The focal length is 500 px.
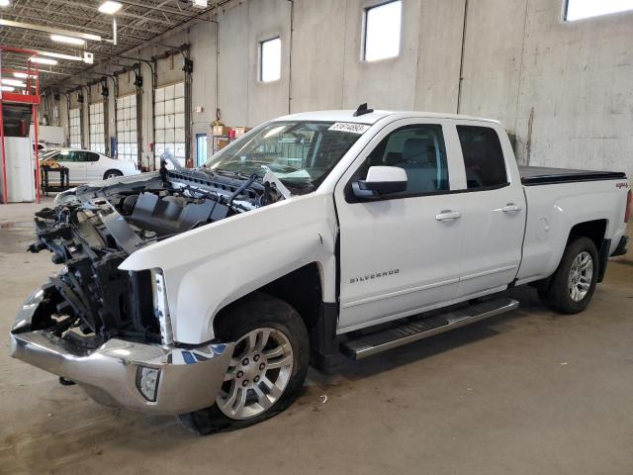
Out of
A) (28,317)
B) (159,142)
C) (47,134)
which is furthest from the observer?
(47,134)

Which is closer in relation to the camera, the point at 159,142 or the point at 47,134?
the point at 159,142

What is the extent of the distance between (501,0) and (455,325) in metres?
7.93

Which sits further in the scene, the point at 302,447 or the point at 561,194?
the point at 561,194

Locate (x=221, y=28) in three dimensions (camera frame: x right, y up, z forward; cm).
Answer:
(-338, 741, 1761)

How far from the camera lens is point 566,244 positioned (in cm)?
459

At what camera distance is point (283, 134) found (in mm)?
3850

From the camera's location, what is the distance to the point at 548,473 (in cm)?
243

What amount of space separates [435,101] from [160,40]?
608 inches

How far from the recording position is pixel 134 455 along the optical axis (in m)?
2.50

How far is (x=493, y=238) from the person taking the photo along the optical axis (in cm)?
376

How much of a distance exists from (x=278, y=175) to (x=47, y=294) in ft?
5.25

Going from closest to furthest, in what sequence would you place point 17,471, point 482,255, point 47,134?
point 17,471
point 482,255
point 47,134

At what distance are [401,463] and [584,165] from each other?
7.30 metres

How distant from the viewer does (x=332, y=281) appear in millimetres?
2844

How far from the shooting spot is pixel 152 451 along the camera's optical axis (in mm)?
2537

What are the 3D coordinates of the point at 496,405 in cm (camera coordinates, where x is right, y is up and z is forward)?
(112, -105, 311)

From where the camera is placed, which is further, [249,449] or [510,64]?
[510,64]

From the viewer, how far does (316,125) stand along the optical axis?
362cm

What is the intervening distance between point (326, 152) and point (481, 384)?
188cm

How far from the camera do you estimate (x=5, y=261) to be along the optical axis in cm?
656

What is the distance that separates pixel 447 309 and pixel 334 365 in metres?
1.01

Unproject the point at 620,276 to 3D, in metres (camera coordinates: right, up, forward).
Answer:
(4.15, -0.53, 6.78)
